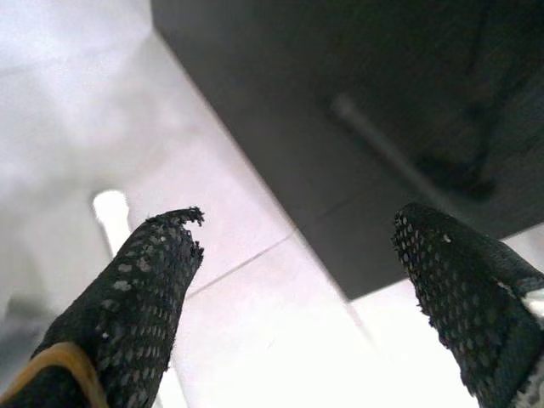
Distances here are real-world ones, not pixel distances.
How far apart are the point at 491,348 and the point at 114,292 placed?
7.0 centimetres

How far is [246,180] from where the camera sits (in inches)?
26.82

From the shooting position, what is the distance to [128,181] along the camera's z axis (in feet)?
1.93

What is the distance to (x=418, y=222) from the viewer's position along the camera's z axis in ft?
0.28

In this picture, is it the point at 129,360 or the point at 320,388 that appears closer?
the point at 129,360

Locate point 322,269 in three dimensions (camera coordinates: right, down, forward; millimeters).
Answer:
(97, 130, 649)

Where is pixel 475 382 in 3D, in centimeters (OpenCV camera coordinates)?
(4.0, 3.6, 6.7)

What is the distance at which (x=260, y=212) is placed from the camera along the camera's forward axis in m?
0.66

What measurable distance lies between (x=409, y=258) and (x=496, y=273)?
2.8 centimetres

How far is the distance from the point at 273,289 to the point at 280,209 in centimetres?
15.6

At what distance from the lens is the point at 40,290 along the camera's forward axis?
18.85 inches

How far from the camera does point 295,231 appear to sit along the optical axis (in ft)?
2.20

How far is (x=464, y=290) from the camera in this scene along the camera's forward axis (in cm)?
6.9

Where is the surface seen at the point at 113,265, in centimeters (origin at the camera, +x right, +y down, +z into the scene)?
(-3.3, 1.4, 7.1)

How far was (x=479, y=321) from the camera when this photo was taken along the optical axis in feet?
0.21

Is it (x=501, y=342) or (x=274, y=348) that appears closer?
(x=501, y=342)

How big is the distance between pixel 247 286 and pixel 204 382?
16.3 cm

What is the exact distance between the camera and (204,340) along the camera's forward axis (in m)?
0.55

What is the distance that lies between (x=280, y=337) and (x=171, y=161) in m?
0.36

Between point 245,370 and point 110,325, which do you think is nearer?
point 110,325

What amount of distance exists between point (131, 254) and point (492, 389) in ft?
0.24
